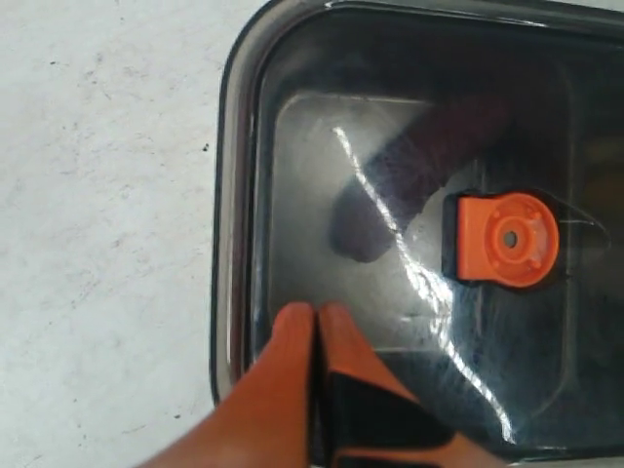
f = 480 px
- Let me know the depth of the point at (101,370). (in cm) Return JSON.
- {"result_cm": 20}
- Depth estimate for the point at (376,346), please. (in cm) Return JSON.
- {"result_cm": 21}
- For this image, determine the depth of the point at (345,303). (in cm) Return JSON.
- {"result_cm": 21}
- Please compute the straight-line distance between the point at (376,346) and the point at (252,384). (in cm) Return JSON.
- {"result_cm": 14}
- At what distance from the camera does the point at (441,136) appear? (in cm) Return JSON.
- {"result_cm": 21}
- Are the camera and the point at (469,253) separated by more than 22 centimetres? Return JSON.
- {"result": false}
